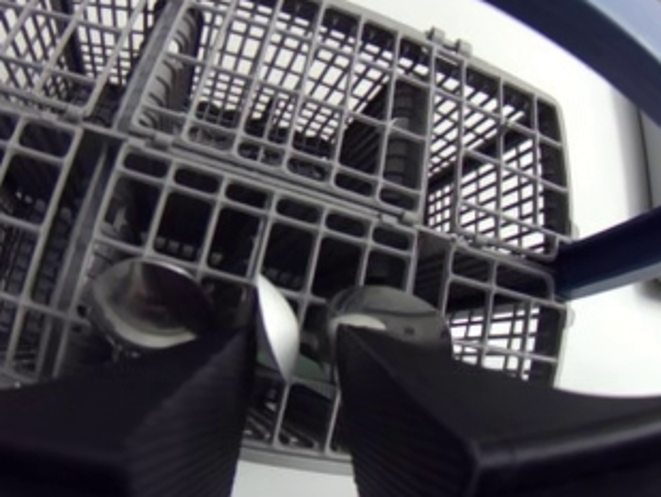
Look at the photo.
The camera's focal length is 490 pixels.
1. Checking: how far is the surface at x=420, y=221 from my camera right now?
0.144 meters
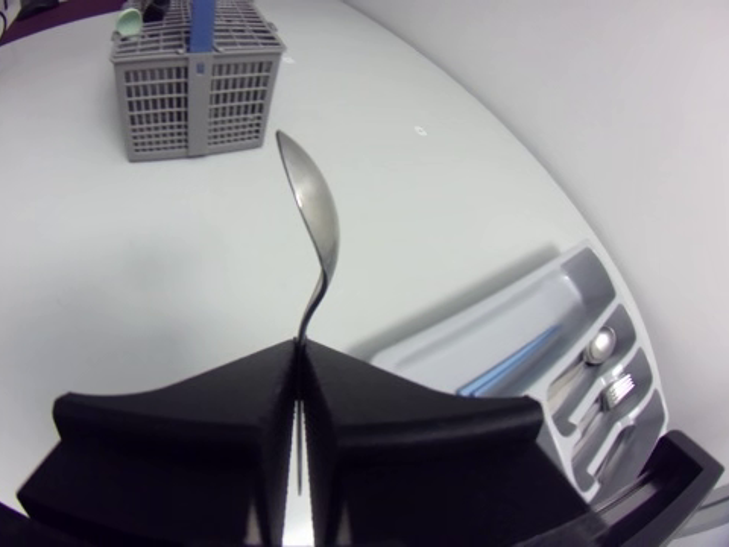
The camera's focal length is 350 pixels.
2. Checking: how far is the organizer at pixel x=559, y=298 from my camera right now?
0.389 meters
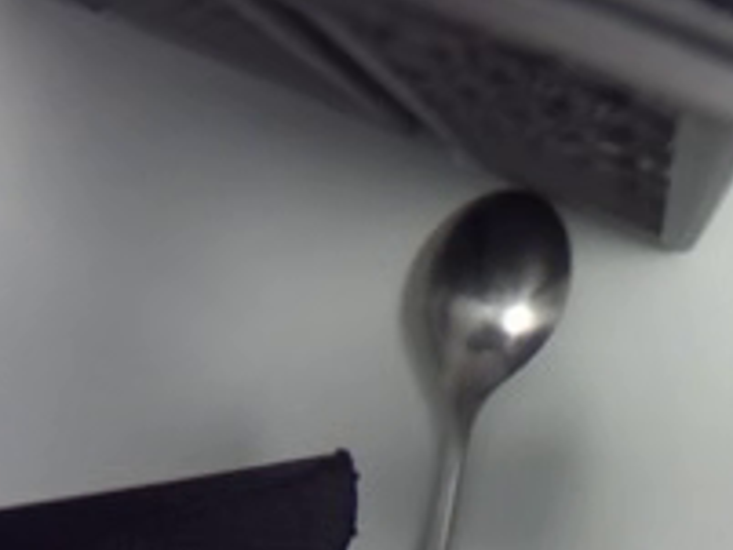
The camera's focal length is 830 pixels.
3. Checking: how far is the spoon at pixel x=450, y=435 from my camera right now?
0.166 meters
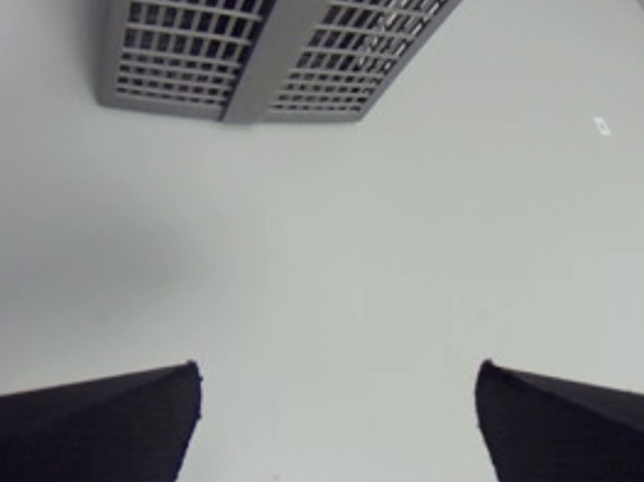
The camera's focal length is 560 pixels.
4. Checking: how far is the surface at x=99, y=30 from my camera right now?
0.267 meters
